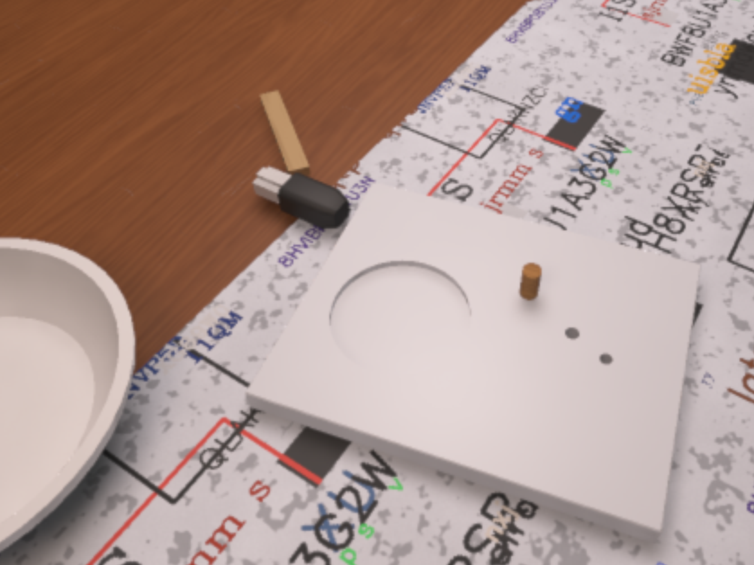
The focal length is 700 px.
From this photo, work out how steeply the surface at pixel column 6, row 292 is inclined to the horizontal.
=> 46°
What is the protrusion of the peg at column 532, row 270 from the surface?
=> 0.013m
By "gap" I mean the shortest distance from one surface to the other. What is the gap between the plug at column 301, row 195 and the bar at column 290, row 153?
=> 0.006m
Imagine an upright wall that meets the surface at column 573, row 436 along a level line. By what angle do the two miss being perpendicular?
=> 0°
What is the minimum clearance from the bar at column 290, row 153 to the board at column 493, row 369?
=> 0.034m
